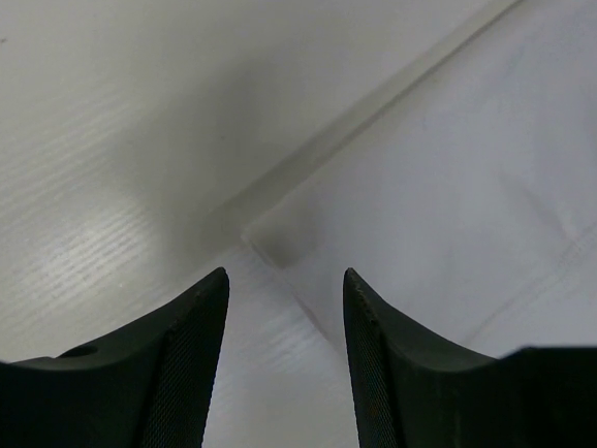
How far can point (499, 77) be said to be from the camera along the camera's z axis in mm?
199

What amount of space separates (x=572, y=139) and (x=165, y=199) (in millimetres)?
211

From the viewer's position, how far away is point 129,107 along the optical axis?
0.538 feet

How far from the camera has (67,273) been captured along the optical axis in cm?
17.1

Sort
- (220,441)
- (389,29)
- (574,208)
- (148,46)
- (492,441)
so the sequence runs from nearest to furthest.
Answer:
(492,441)
(148,46)
(389,29)
(220,441)
(574,208)

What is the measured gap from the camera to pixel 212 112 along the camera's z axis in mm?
172

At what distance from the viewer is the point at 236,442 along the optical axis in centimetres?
20.6

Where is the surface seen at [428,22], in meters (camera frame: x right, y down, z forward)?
(0.059, -0.092, 0.185)

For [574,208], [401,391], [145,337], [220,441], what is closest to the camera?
[401,391]

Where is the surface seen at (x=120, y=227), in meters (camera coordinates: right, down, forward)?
(-0.076, 0.002, 0.172)

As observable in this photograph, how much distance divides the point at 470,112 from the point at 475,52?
0.03m

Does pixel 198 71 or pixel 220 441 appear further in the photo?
pixel 220 441

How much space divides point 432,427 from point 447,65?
0.18 meters

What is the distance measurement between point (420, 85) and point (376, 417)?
0.514 ft

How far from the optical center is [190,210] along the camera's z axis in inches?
7.00

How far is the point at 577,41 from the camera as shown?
205mm

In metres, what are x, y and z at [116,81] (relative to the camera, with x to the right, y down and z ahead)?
(-0.072, -0.057, 0.161)

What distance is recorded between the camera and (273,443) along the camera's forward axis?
0.21 m

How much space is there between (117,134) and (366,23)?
117 millimetres

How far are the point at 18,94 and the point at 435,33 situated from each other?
0.582ft

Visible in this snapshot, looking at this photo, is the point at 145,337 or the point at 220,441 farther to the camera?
the point at 220,441

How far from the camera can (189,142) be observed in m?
0.17
